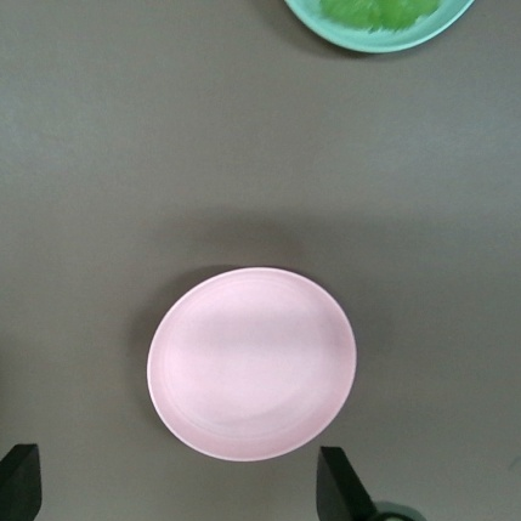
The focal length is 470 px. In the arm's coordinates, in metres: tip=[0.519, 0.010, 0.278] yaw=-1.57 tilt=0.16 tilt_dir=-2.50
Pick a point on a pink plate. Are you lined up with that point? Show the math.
Pink plate: at (250, 361)
Where the gripper would land: (166, 297)
Offset right in the image ~ 0.080 m
Offset up in the image ~ -0.069 m
Image right, in the arm's axes = (cos(yaw), sin(yaw)) = (cos(-1.57), sin(-1.57)) = (0.001, -1.000)
Image up, in the arm's axes = (-sin(yaw), cos(yaw)) = (1.000, 0.001)
Move = offset right * image right + offset up * image up = 0.080 * (0.001, -1.000) + (-0.069) * (1.000, 0.001) = (-0.069, -0.080) m
Target = tip + move = (0.519, 0.010) + (-0.069, -0.080) = (0.450, -0.070) m
Length of the move = sqrt((-0.069)**2 + (-0.080)**2) = 0.106 m
Lined up (within 0.02 m)? 0.106 >= 0.02, so no
